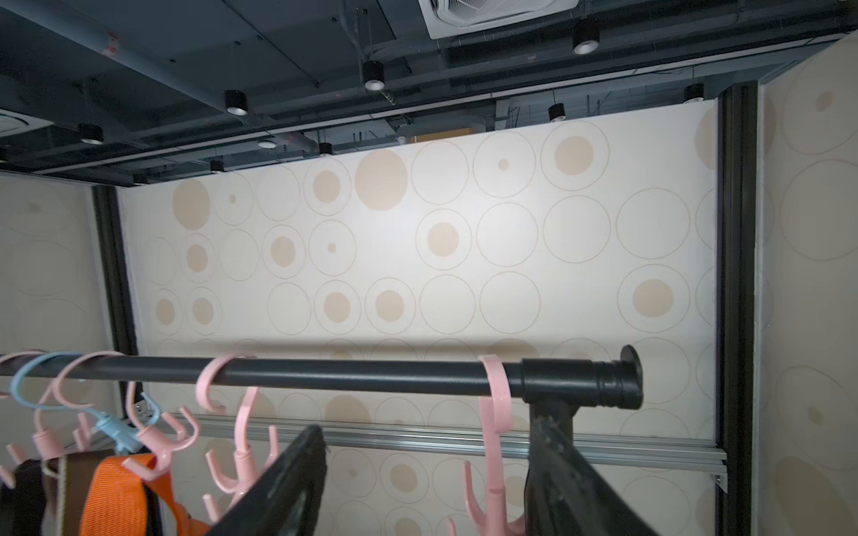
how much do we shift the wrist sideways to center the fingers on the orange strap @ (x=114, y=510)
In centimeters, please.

left by 26.2 cm

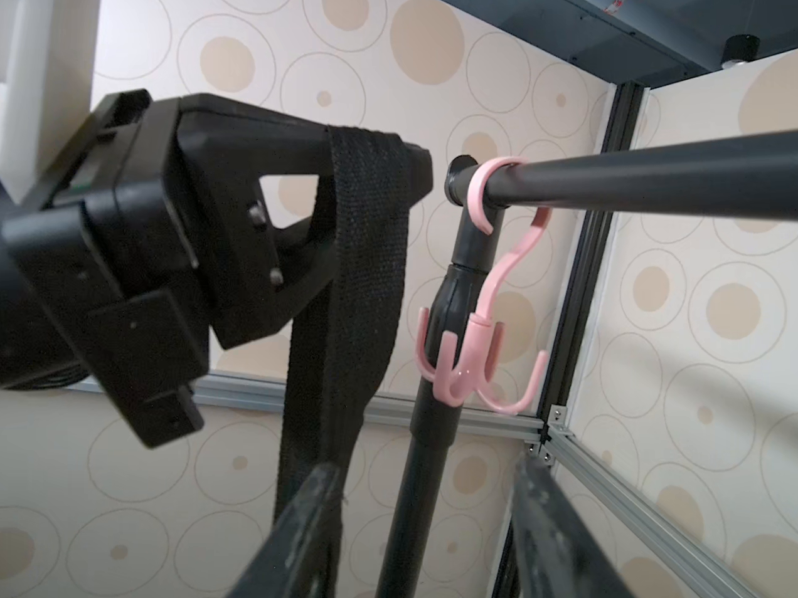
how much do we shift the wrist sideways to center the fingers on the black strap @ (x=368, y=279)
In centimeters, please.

left by 2.2 cm

